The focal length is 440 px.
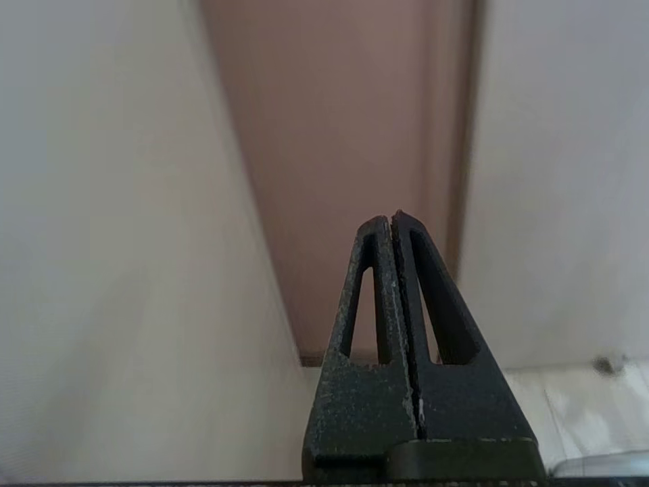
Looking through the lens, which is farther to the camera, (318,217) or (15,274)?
(318,217)

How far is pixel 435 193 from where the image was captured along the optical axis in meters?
0.64

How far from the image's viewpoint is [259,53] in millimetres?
564

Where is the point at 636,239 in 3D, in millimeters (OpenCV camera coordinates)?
(473, -6, 631)

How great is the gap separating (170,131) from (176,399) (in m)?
0.23

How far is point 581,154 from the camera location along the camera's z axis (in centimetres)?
54.9

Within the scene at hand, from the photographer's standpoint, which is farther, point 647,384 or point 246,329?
point 647,384

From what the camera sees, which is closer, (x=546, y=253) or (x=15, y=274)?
(x=15, y=274)

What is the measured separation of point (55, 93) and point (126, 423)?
21.0 cm

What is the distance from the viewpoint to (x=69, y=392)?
248 mm

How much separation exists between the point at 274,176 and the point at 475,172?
0.30 m

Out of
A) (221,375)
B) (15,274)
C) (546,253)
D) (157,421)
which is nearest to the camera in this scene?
(15,274)

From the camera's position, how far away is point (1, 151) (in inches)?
8.48

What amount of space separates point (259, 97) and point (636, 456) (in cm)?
83.6

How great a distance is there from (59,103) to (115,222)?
81 mm

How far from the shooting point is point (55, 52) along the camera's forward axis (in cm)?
25.6

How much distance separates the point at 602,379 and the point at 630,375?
0.06 metres

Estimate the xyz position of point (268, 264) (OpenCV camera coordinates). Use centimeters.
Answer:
(-8.3, 3.2, 65.5)

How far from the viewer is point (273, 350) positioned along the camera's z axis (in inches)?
25.60

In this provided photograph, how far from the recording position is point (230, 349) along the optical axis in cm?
49.1

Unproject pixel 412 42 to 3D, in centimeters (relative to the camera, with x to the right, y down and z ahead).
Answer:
(10.9, -24.6, 53.2)

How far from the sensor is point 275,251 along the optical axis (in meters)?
0.79

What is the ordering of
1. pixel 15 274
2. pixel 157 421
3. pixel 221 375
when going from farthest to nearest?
pixel 221 375 → pixel 157 421 → pixel 15 274
